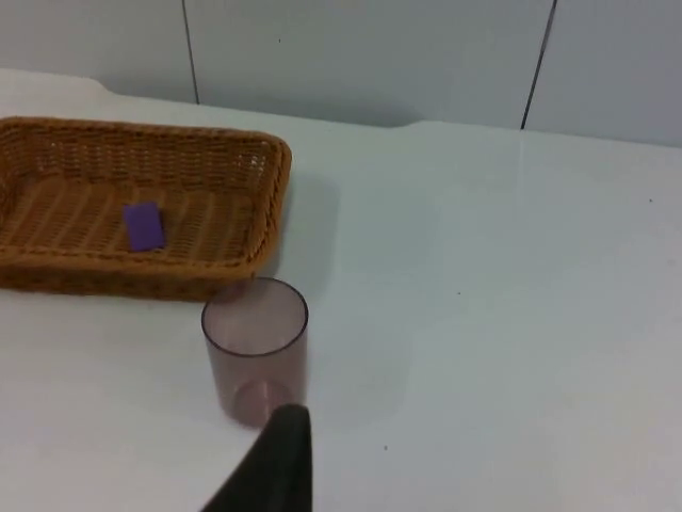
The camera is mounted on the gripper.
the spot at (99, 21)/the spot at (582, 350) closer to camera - the spot at (582, 350)
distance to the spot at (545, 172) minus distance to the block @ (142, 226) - 5.4 inches
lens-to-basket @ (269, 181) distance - 23.6 inches
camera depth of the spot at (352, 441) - 18.0 inches
